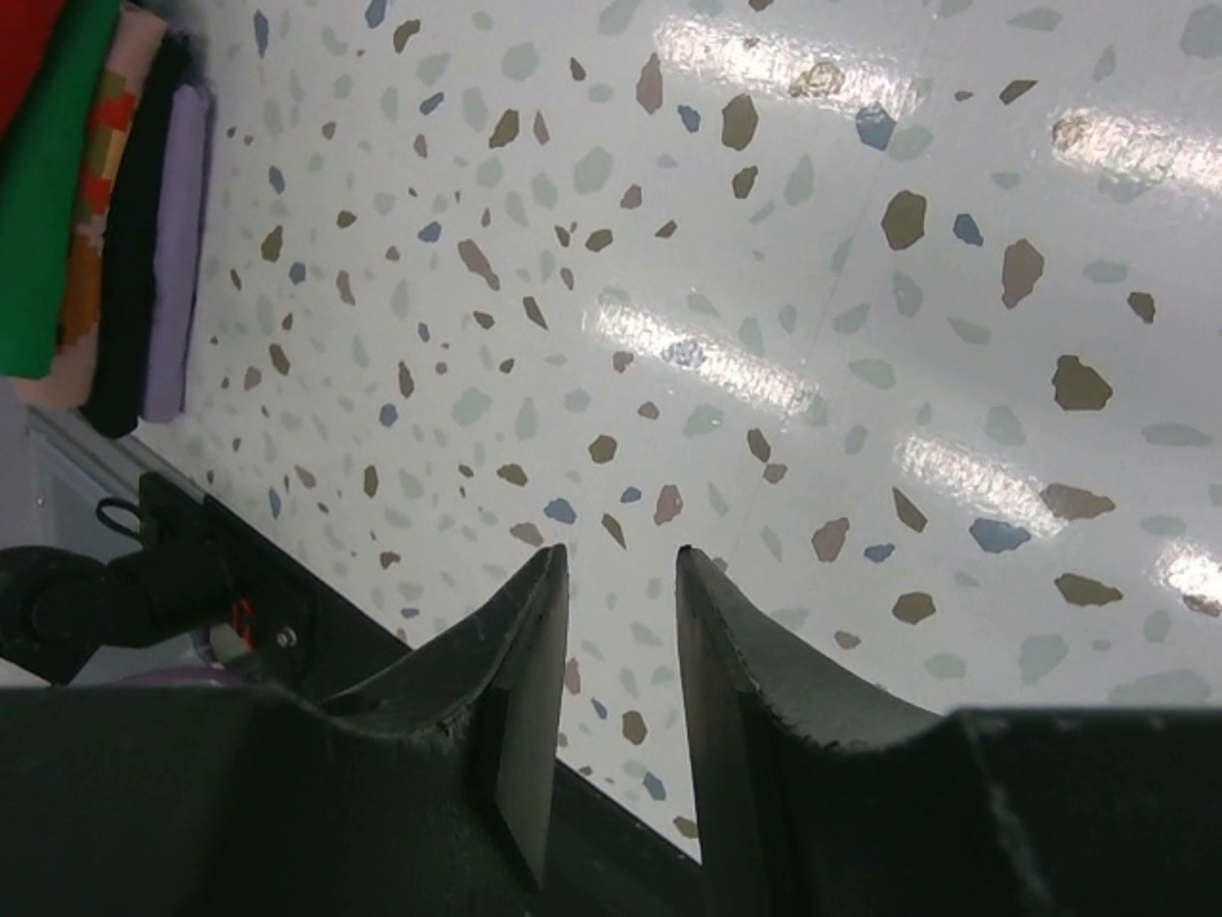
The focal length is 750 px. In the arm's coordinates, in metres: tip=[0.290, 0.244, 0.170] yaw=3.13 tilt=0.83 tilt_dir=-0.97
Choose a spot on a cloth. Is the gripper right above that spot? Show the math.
Cloth: pixel (44, 144)
Where the gripper would land: (847, 437)
Gap right in the image ≈ -0.389 m
Gap up in the image ≈ 0.126 m
Image right, in the arm's axes = (cos(yaw), sin(yaw)) = (cos(3.13), sin(3.13)) = (-1.000, 0.012)
Image up, in the arm's axes = (-sin(yaw), cos(yaw)) = (-0.012, -1.000)
Move = gap right × image right + gap up × image up = -0.389 × (-1.000, 0.012) + 0.126 × (-0.012, -1.000) = (0.387, -0.131) m
Goal = tip + move = (0.290, 0.244) + (0.387, -0.131) = (0.677, 0.113) m
Length of the move = √(0.387² + (-0.131)²) = 0.409 m
Lined up (within 0.02 m)? 0.409 ≥ 0.02, so no
